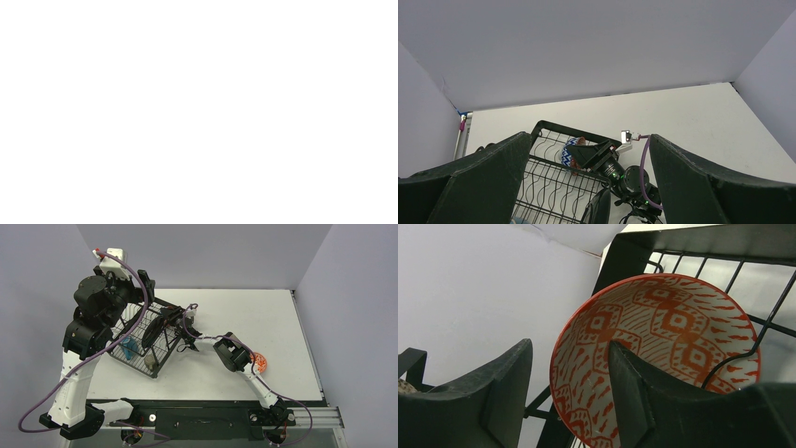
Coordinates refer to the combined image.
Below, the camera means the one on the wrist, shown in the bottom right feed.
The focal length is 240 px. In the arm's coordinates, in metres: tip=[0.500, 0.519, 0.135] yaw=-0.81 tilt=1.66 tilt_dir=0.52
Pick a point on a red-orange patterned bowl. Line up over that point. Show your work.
Red-orange patterned bowl: at (652, 326)
Going straight down, the gripper lands at: (591, 350)
Error right in the image: about 0.026 m
Error up in the image: about 0.008 m
Image right, in the arm's axes = (cos(yaw), sin(yaw)) = (cos(-0.81), sin(-0.81)) = (0.689, -0.724)
Image up, in the arm's axes = (-sin(yaw), cos(yaw)) = (0.724, 0.689)
Move = error right * image right + error up * image up = 0.026 * (0.689, -0.724) + 0.008 * (0.724, 0.689) = (0.024, -0.013) m
Target = tip + move = (0.500, 0.519) + (0.024, -0.013) = (0.524, 0.506) m
Length of the move = sqrt(0.024^2 + (-0.013)^2) = 0.027 m
Already lined up (within 0.02 m)? 0.027 >= 0.02, so no
